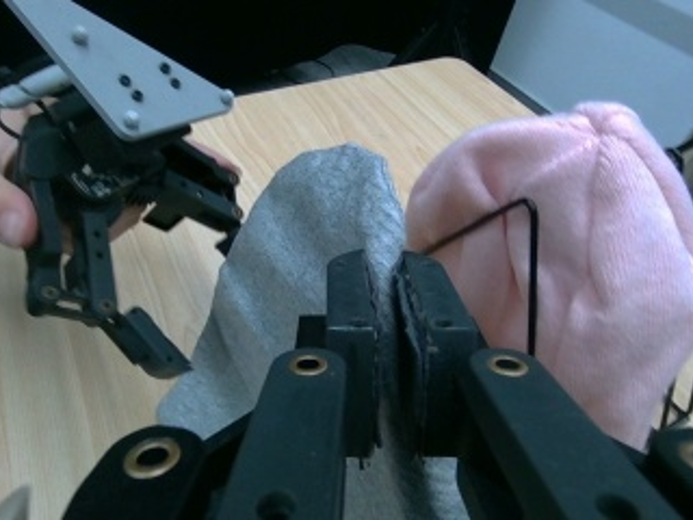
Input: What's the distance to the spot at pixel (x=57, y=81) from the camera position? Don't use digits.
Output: One hundred eighty-seven millimetres.
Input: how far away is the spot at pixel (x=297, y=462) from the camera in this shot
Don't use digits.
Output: Fifty-one millimetres.
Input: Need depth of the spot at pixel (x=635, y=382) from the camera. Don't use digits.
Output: One hundred eighty-nine millimetres.
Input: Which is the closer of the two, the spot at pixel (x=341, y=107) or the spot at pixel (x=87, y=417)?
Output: The spot at pixel (x=87, y=417).
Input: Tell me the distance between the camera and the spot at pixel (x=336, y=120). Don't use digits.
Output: Five hundred twenty-nine millimetres.
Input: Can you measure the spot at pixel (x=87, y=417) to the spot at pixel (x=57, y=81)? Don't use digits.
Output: Two hundred four millimetres.
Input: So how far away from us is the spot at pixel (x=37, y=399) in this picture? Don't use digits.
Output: Two hundred ninety-four millimetres.
